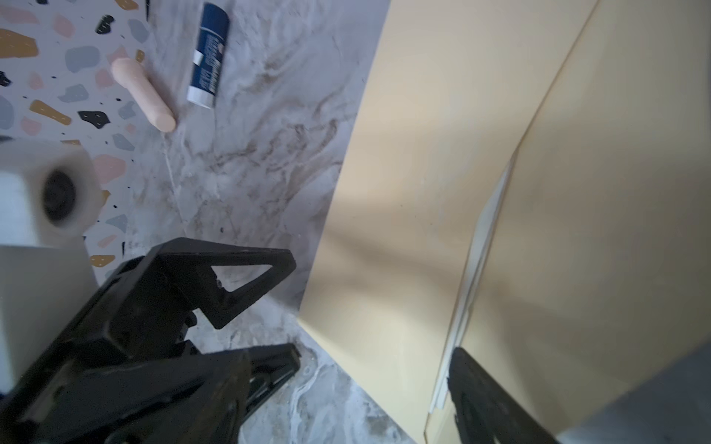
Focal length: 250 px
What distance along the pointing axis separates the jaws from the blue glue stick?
~26.0cm
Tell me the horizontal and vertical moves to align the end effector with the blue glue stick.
left: 15.1cm and up: 11.7cm
